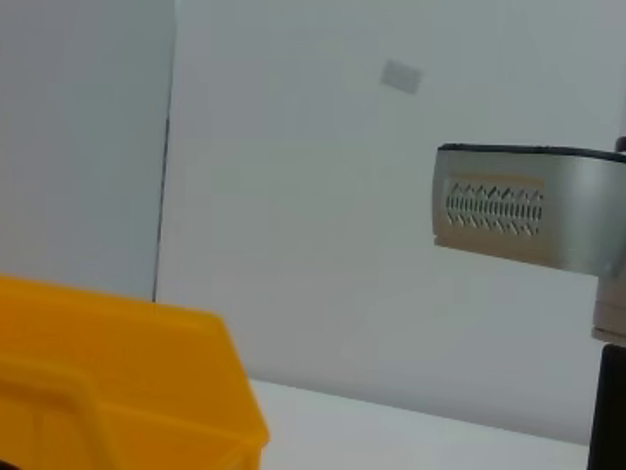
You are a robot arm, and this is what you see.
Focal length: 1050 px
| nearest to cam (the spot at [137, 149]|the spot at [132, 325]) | The spot at [132, 325]. |
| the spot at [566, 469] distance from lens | 74.9 centimeters. |
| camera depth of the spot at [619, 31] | 78.9 centimeters. |
